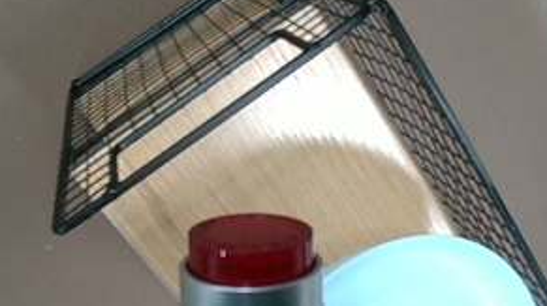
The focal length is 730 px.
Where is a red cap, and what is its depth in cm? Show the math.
Pixel: (235, 250)
Edge pixels: (190, 250), (312, 250)
Apparent span = 312 − 190 = 122 px
Real span ≈ 2.2 cm
Distance from the camera = focal length × real span ÷ apparent span = 730 × 2.2 ÷ 122 = 13.2 cm
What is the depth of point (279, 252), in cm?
12.9
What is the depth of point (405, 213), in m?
0.418
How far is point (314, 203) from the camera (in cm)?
40.2
